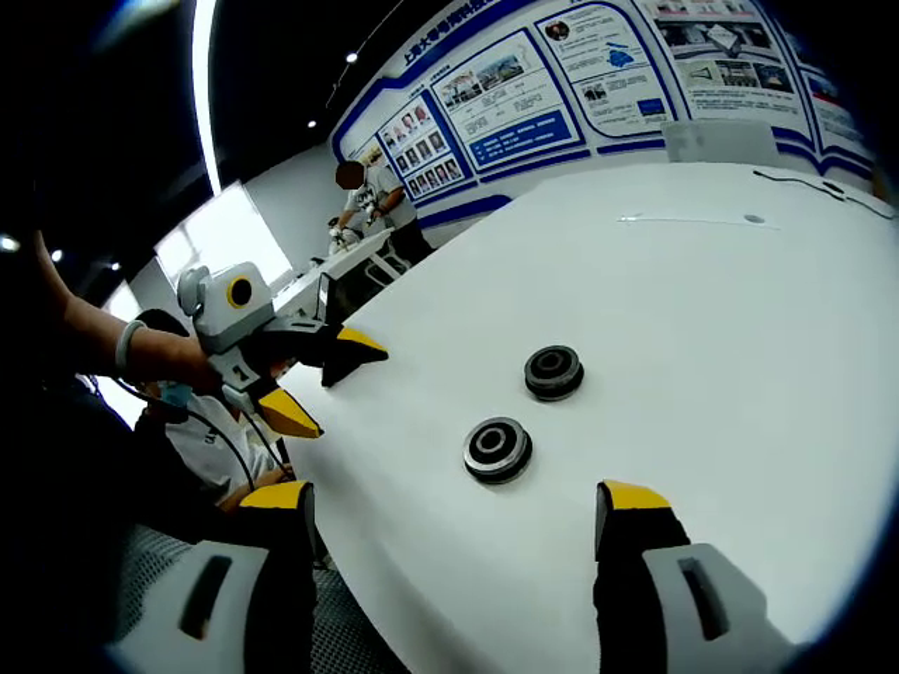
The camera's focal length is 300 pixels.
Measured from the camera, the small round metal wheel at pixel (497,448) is 17 cm away.
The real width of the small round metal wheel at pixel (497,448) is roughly 4 cm.
